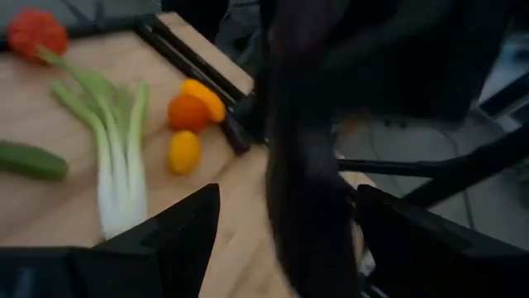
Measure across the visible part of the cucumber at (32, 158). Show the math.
Real size ≈ 3.8 cm
Edges: (29, 175), (35, 146)
Size in the image = sqrt((35 - 29)^2 + (175 - 146)^2) = 30 px
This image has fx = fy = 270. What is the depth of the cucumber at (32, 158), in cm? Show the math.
Distance = focal length * real size / size in the image = 270 * 3.8 / 30 = 34.2 cm
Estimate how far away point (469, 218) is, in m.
2.87
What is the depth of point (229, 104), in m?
0.63
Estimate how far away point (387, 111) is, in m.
0.10
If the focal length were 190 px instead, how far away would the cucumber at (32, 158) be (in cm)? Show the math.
Distance = focal length * real size / size in the image = 190 * 3.8 / 30 = 24.1 cm
